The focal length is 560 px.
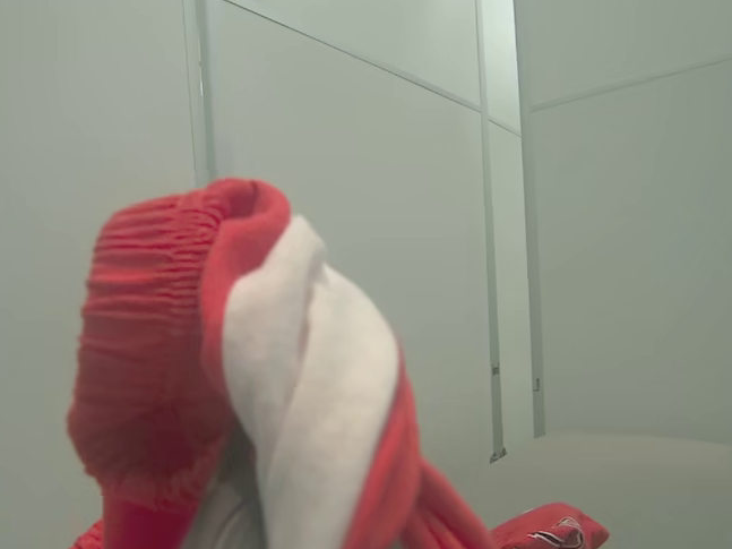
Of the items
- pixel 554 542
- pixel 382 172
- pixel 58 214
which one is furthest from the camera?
pixel 382 172

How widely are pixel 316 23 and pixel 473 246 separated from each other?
0.674 meters

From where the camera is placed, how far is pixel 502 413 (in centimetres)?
144.4

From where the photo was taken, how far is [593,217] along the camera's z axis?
4.424 ft

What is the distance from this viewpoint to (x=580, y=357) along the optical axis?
1371mm

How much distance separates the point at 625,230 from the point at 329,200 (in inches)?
28.12

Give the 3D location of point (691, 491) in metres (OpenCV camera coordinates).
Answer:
(0.502, 0.337, 0.889)

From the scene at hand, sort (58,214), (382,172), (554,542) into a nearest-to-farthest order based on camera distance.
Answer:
(554,542)
(58,214)
(382,172)

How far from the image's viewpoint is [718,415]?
1.228 metres

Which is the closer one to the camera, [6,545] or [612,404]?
[6,545]

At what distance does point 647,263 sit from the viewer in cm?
129.2

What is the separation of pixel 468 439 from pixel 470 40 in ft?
3.183

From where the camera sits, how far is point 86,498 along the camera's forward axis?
0.637 m

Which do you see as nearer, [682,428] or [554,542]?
[554,542]

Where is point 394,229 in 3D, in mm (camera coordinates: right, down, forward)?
(54, -91, 1148)

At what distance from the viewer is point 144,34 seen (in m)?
0.726

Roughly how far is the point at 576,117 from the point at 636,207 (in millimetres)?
248

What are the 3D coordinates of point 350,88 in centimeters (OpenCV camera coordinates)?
(-3.2, -34.2, 104.5)

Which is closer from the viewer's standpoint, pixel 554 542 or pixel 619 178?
pixel 554 542

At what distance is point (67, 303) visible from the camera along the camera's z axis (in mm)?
628

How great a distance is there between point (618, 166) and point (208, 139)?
94.3cm

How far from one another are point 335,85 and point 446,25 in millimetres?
453

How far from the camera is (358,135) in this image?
106.1 cm
